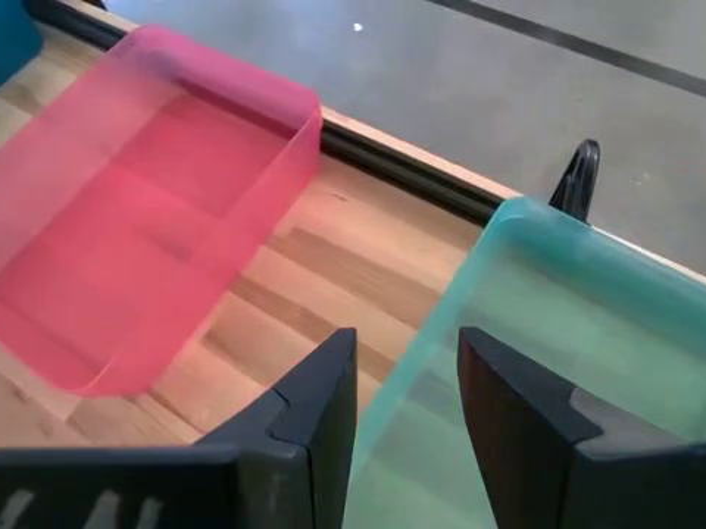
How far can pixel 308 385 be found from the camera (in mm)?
76

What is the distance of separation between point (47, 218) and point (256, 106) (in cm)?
20.0

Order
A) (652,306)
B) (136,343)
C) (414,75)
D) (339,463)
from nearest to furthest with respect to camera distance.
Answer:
1. (339,463)
2. (136,343)
3. (652,306)
4. (414,75)

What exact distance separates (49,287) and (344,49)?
1.621 meters

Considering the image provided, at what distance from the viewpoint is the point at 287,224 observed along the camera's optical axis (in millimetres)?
390

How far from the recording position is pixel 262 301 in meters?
0.361

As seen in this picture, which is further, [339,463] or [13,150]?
[13,150]

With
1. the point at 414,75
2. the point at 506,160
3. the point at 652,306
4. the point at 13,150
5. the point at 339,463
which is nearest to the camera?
the point at 339,463

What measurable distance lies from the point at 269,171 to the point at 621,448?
30.3 centimetres

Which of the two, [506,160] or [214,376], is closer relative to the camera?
[214,376]

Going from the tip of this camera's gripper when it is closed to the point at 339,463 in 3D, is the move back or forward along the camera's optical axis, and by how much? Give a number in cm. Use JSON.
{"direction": "back", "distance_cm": 3.0}

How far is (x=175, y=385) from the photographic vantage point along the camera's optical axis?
1.110 feet

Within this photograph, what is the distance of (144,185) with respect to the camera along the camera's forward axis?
1.374 ft

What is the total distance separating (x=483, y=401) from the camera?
0.089 m

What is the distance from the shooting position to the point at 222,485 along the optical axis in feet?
0.120

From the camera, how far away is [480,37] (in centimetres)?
175.9

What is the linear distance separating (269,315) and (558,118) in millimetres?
1495

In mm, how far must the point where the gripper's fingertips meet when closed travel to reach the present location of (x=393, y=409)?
223

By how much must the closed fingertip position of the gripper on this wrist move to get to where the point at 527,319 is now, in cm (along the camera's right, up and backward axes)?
(11.0, -2.0, -22.9)

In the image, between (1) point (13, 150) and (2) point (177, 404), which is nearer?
(2) point (177, 404)

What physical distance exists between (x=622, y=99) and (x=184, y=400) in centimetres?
173.1

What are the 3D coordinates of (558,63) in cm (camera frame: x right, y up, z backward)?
(72.7, 71.1, -167.0)

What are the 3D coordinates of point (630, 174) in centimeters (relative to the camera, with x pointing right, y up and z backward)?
(84.5, 27.6, -143.0)

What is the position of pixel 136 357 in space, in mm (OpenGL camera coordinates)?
(-136, -59, -303)

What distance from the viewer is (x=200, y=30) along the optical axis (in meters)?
1.867

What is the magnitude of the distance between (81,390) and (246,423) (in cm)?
26.9

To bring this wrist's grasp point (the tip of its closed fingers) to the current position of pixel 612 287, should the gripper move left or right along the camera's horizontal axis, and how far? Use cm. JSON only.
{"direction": "right", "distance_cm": 16.7}
